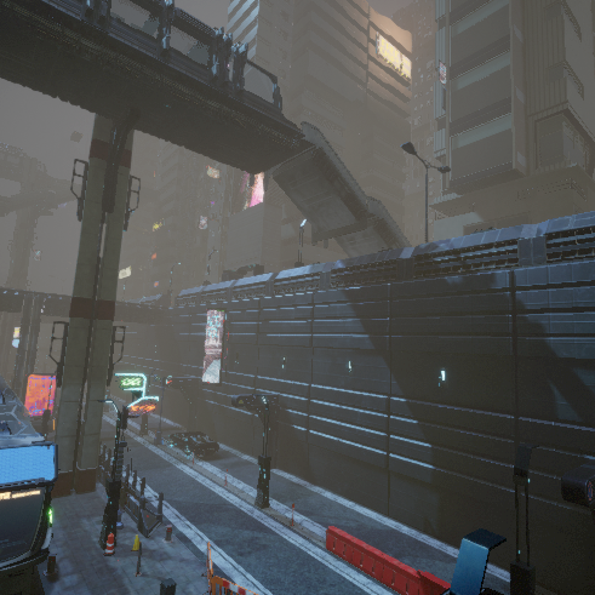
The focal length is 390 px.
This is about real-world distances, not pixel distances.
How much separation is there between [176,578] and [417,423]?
12.1 metres

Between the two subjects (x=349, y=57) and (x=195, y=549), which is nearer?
(x=195, y=549)

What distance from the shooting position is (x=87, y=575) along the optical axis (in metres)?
13.0

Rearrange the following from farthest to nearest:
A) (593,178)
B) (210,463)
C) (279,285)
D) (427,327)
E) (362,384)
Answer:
(593,178)
(279,285)
(210,463)
(362,384)
(427,327)

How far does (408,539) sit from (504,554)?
3.71m

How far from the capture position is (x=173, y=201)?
71.7 meters

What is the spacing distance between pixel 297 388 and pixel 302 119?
40560mm

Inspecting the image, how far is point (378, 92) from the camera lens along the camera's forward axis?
210 ft

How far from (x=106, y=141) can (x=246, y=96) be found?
8418 mm

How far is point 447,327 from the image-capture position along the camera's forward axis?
729 inches

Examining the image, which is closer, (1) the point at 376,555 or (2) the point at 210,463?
(1) the point at 376,555

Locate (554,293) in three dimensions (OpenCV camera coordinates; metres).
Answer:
(9.83, -0.14, 15.53)

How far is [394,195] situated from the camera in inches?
2651

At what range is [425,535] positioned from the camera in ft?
59.6

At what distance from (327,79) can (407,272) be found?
4522cm

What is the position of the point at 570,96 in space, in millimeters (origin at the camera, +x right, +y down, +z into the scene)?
(23225, -17255, 34679)

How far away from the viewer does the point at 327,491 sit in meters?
22.7

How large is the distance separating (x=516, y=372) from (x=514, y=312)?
8.21 feet

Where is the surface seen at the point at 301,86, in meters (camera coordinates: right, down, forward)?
(0.32, -29.24, 53.90)

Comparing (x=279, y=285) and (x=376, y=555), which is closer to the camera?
(x=376, y=555)

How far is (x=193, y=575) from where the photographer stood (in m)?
13.5

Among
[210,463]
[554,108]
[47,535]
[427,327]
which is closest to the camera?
[47,535]

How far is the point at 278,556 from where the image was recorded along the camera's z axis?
15.2 m
